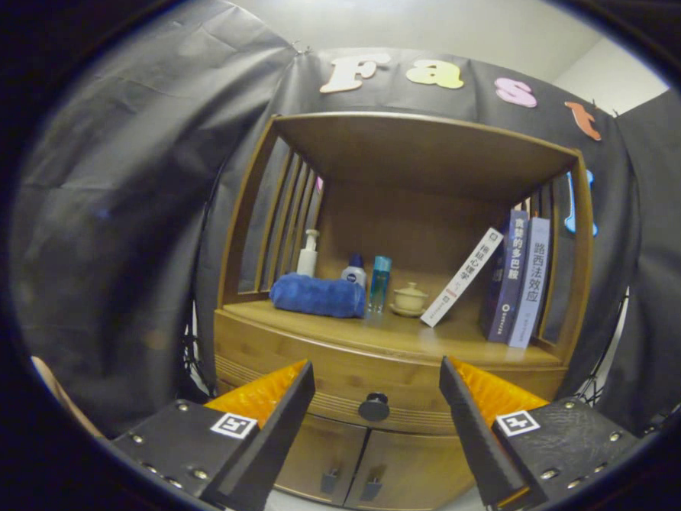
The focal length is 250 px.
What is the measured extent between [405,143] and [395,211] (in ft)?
0.877

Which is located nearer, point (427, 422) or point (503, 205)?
point (427, 422)

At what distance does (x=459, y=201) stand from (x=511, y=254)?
31.1 cm

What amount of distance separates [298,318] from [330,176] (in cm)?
45.3

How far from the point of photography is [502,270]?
366 millimetres

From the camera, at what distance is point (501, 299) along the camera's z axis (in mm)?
344

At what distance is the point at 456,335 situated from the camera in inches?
14.94

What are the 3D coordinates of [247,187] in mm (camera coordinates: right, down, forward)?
(-153, -126, 373)

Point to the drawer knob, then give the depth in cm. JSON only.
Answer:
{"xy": [373, 406], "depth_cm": 23.2}

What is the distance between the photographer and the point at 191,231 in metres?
0.678

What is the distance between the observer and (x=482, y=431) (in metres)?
0.056

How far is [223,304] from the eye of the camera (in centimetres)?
35.9

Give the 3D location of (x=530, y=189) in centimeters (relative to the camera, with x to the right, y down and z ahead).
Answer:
(41.2, -18.1, 41.9)

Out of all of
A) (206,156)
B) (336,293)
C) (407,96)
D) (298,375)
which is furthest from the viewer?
(407,96)

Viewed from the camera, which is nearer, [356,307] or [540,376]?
[540,376]

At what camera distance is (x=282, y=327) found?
32.8 centimetres

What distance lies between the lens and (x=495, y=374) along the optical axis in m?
0.236

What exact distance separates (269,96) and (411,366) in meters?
1.124
